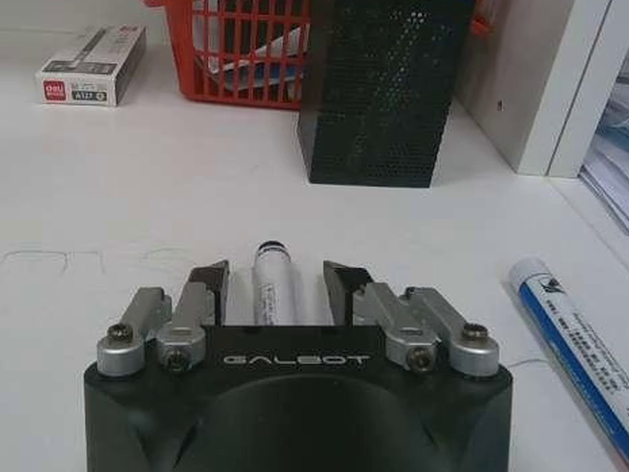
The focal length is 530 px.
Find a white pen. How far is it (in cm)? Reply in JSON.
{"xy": [272, 265], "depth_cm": 21.8}
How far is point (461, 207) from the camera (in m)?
0.29
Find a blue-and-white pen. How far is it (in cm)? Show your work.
Position in the image: (590, 372)
Opposite edges: (573, 386), (613, 356)
Apparent span = √((613 − 573)² + (386 − 356)²) = 50 px
True span ≈ 1.7 cm
Depth = focal length × true span / apparent span = 530 × 1.7 / 50 = 18.0 cm
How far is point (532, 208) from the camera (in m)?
0.30
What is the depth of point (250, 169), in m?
0.32
